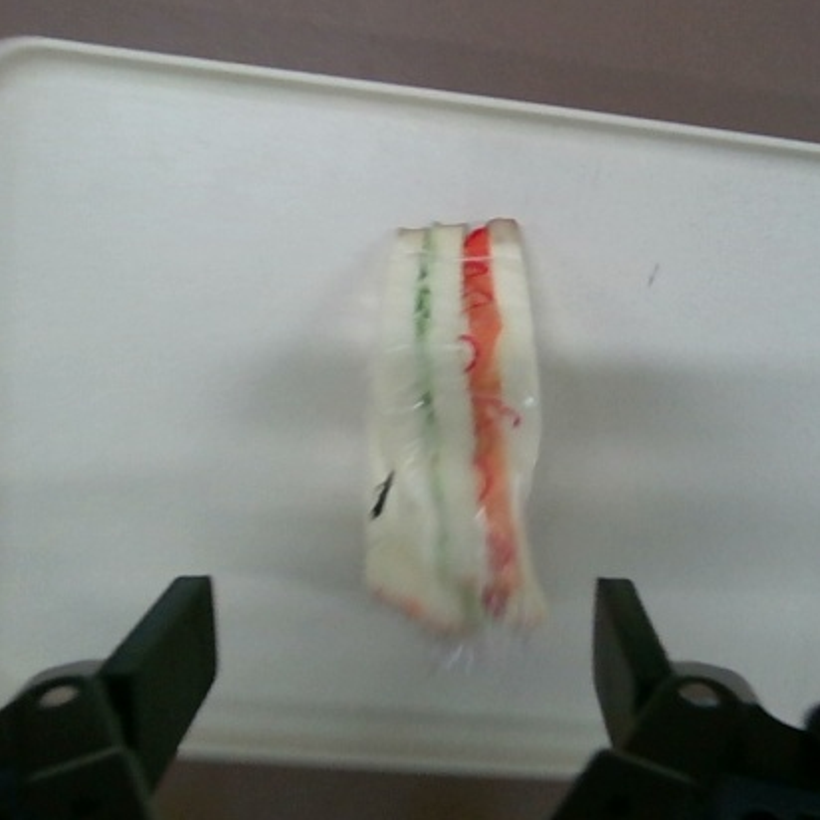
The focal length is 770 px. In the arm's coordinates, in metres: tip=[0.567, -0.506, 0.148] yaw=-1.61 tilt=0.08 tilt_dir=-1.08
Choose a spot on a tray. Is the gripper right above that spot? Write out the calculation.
Tray: pixel (164, 227)
Spot straight below the gripper: (409, 460)
Gap right in the picture ≈ -0.087 m
Gap up in the picture ≈ 0.085 m
Picture right, in the arm's axes = (cos(yaw), sin(yaw)) = (cos(-1.61), sin(-1.61)) = (-0.039, -0.999)
Picture up, in the arm's axes = (-sin(yaw), cos(yaw)) = (0.999, -0.039)
Move = gap right × picture right + gap up × picture up = -0.087 × (-0.039, -0.999) + 0.085 × (0.999, -0.039) = (0.088, 0.084) m
Goal = tip + move = (0.567, -0.506) + (0.088, 0.084) = (0.655, -0.422) m
Distance to move = √(0.088² + 0.084²) = 0.122 m
Lined up (within 0.02 m)? 0.122 ≥ 0.02, so no
